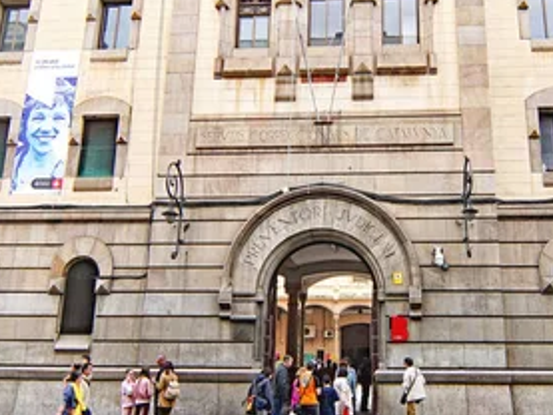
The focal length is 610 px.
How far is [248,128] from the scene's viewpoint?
60.0 feet

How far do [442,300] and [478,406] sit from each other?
282 centimetres

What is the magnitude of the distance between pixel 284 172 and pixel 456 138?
5.09m

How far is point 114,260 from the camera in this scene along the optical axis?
18.2 metres

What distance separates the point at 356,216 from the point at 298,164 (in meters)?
2.31

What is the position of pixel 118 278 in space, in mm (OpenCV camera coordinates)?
(-4483, 2029, 18041)

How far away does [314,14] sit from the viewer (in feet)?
62.8

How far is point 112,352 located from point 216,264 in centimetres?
372

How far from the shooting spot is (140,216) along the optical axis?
18264mm

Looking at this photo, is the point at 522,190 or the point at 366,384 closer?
the point at 522,190

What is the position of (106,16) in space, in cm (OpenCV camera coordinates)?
(-562, -641, 2082)

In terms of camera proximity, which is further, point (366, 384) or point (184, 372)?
point (366, 384)

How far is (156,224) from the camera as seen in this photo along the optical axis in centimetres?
1807

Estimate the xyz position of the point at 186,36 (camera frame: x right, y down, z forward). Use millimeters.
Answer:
(-2779, -5396, 19368)

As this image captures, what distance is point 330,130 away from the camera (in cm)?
1786

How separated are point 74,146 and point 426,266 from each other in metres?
11.3

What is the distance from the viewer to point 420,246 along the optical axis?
654 inches

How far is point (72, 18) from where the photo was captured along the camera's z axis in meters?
20.6

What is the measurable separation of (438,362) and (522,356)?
2305 mm

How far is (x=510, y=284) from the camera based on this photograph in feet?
53.5
